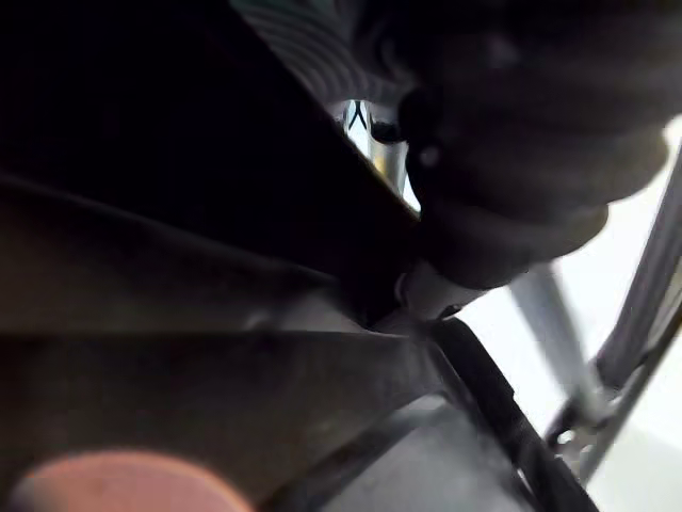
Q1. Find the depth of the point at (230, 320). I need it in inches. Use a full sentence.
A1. From the viewpoint of this photo, the point at (230, 320) is 3.3 inches away.

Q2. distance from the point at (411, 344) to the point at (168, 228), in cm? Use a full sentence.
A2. Between the point at (411, 344) and the point at (168, 228), the distance is 9.0 centimetres.

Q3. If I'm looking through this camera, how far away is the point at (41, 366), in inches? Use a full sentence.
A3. The point at (41, 366) appears at a camera distance of 2.4 inches.

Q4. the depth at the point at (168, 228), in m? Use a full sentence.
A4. The distance between the lens and the point at (168, 228) is 0.087 metres.

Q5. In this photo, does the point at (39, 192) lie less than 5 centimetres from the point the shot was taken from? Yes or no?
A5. No

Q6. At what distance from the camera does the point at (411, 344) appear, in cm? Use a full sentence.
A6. Measured from the camera, the point at (411, 344) is 12.7 centimetres away.

